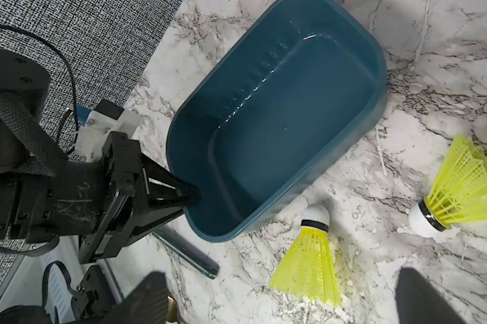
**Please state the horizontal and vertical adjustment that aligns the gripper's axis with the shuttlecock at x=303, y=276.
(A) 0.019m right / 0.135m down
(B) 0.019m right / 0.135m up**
(A)

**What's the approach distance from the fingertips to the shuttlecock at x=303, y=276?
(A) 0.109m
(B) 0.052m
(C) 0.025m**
(A)

